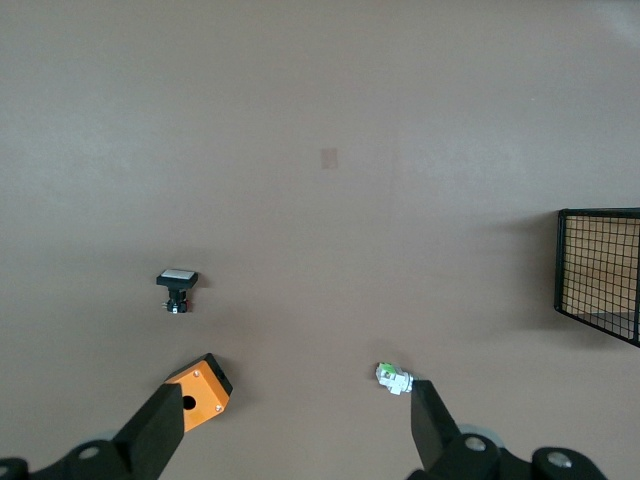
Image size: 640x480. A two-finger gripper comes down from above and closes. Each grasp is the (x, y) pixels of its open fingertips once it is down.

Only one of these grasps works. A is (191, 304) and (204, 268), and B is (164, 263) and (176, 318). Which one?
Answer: B

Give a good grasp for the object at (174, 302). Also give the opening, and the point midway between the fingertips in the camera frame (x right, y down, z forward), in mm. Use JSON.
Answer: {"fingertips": [[174, 317], [187, 265]], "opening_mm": 82, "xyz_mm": [-211, 70, 573]}

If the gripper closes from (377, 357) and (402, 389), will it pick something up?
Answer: Yes

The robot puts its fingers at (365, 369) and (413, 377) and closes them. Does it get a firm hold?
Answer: Yes

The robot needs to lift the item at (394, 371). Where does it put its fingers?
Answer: [[383, 389], [394, 359]]

